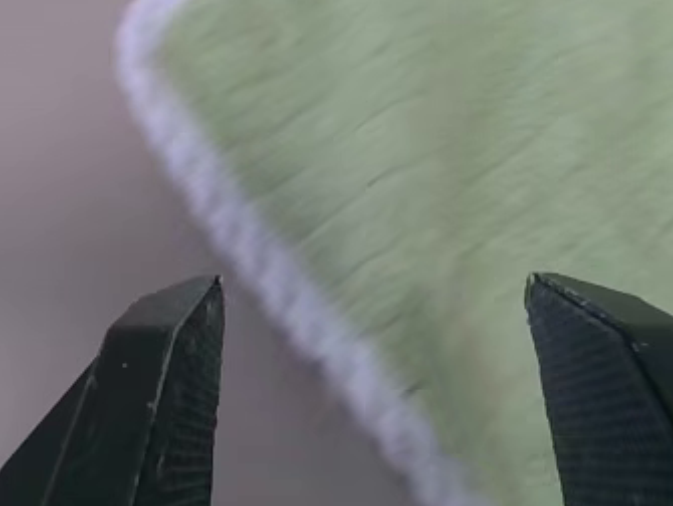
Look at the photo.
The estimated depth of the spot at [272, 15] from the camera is 15.9 centimeters.
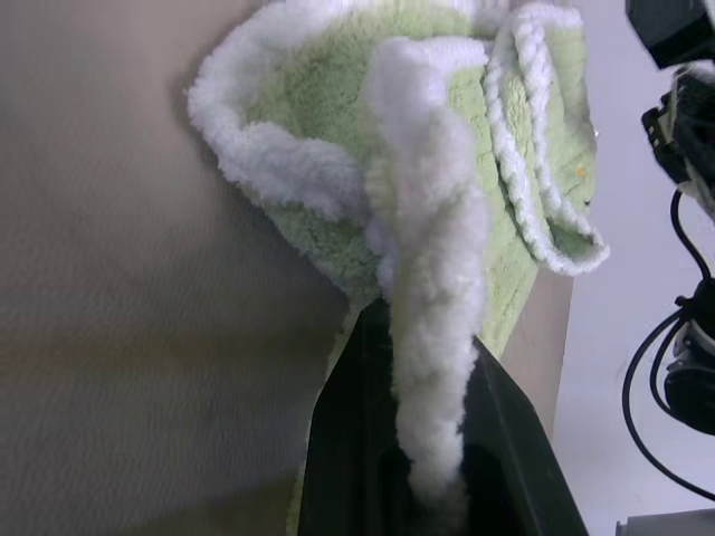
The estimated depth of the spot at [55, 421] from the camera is 6.3 centimeters.
